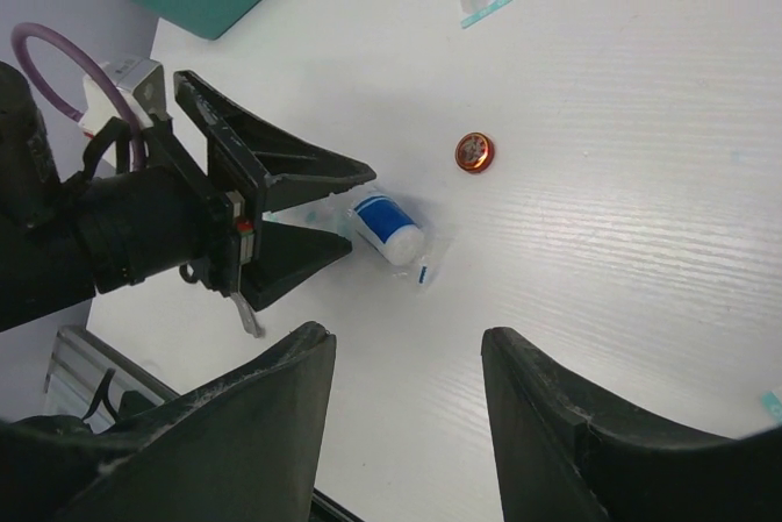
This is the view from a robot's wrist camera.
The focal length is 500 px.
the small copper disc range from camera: 32.8 cm
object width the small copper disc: 2.5 cm
